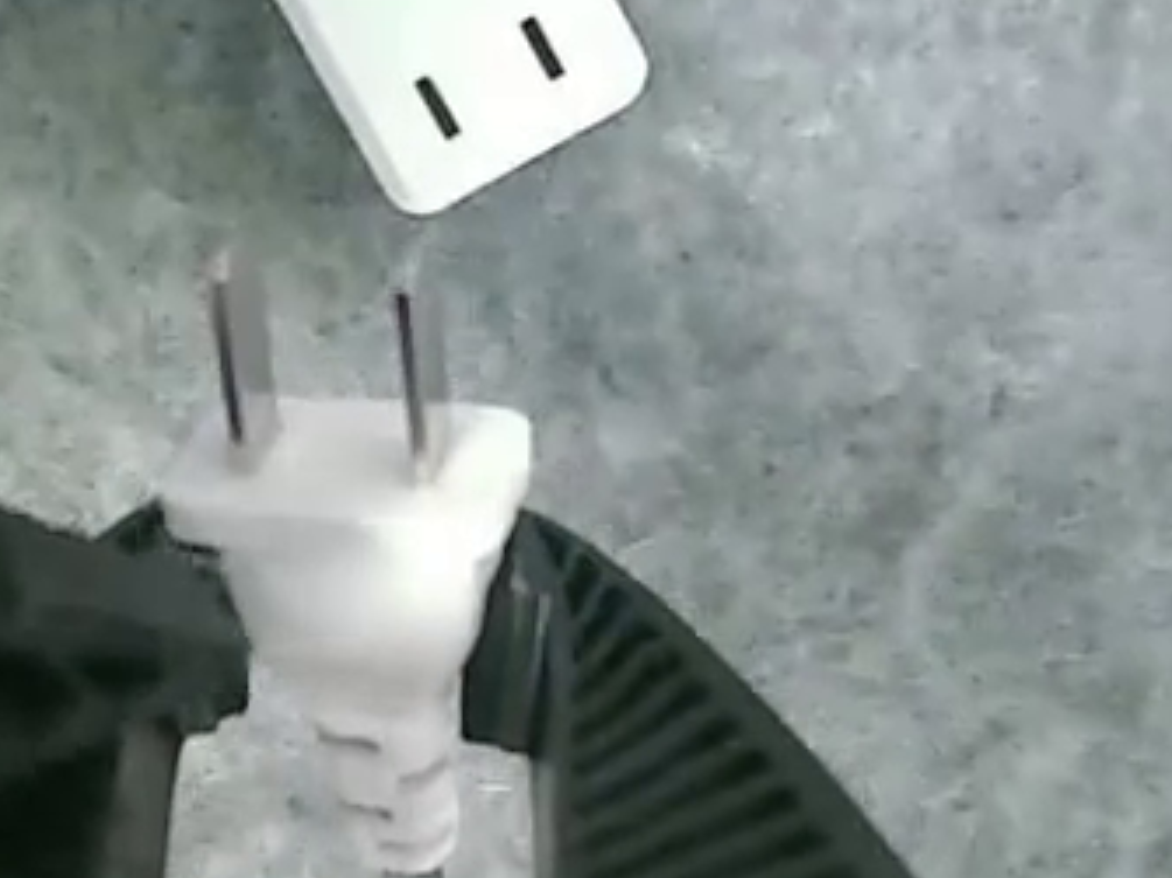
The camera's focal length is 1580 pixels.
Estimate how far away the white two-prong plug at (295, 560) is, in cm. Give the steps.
Actual size ≈ 2.5 cm
Opposite edges: (177, 536), (486, 599)
Size in the image = √((486 - 177)² + (599 - 536)²) = 315 px
Distance from the camera = focal length · actual size / size in the image = 1580 · 2.5 / 315 = 12.5 cm
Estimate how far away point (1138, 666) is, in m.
0.22
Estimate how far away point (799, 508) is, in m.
0.21
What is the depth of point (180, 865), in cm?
21.0
